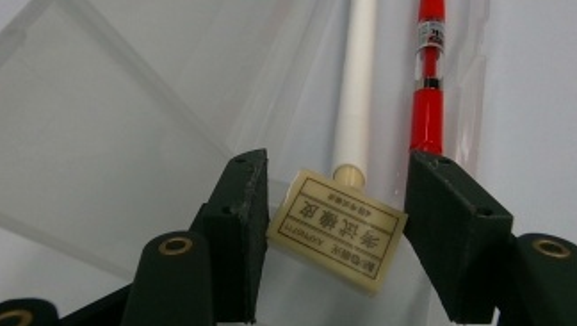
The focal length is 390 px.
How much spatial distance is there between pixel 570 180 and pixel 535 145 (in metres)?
0.018

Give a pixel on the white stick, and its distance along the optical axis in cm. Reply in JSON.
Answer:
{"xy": [358, 75], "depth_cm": 15.7}

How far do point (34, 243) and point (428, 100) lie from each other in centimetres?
15.4

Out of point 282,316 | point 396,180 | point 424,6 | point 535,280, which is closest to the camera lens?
point 535,280

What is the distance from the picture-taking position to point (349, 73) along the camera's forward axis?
15.8 cm

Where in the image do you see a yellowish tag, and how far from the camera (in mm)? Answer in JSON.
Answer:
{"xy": [337, 232], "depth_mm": 96}

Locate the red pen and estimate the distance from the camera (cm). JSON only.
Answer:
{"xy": [426, 75], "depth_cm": 15.2}

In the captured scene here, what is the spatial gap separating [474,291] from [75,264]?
0.421 ft

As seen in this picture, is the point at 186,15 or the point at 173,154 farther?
the point at 186,15

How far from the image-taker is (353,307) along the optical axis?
0.127 m

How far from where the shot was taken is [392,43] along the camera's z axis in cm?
17.9

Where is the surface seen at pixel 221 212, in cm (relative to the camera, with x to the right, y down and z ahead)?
(-1.3, 0.9, 7.5)

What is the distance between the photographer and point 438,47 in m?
0.160

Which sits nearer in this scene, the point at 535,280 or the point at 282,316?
the point at 535,280

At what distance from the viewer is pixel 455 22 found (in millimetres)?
184

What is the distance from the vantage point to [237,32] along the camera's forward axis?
0.186 m

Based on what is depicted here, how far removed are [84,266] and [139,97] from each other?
6.9cm

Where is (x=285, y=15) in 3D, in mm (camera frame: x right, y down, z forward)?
(-1, -73, 190)

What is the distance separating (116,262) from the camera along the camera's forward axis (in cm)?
13.8

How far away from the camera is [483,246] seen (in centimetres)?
7.1
